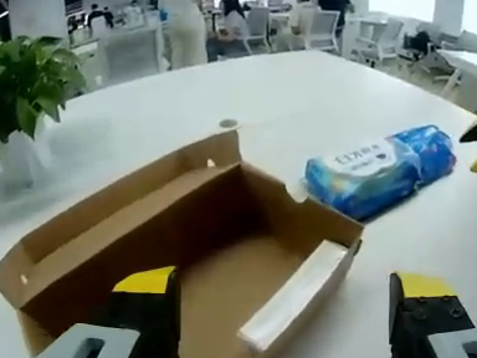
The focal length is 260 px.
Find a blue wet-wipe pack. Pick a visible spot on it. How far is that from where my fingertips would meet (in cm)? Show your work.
Where the fingertips would meet: pixel (273, 266), depth ≈ 12.4 cm
Blue wet-wipe pack: pixel (362, 180), depth ≈ 31.2 cm
Ahead = object depth − fingertip depth = 31.2 − 12.4 = 18.8 cm
Right of the fingertips ≈ 10.5 cm
Down from the fingertips ≈ -3.0 cm
Straight-line distance = √(ahead² + right² + down²) = √(18.8² + 10.5² + (-3.0)²) = 21.7 cm
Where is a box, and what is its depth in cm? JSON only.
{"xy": [260, 257], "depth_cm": 28.6}
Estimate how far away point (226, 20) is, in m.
2.820
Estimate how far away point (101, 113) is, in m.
0.640
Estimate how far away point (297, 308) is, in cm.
17.9
